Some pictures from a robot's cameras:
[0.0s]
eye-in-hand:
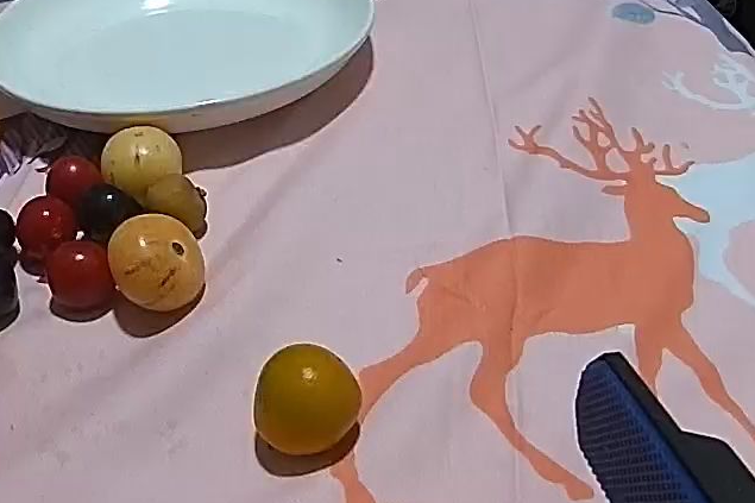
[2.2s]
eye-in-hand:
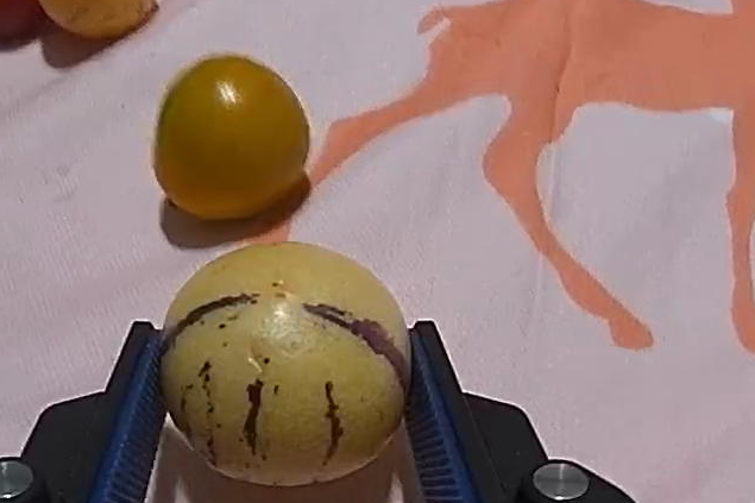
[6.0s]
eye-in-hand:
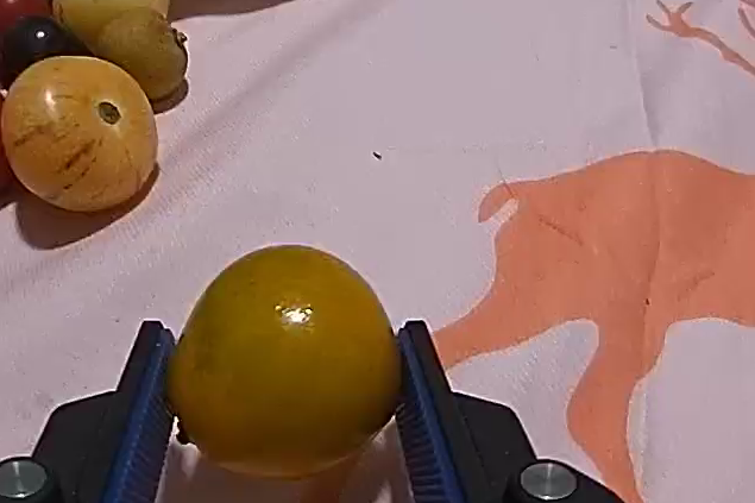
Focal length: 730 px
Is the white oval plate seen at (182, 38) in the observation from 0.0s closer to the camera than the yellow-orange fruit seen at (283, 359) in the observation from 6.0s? No
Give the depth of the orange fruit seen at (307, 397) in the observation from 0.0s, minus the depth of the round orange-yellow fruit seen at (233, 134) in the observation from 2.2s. 7.3 centimeters
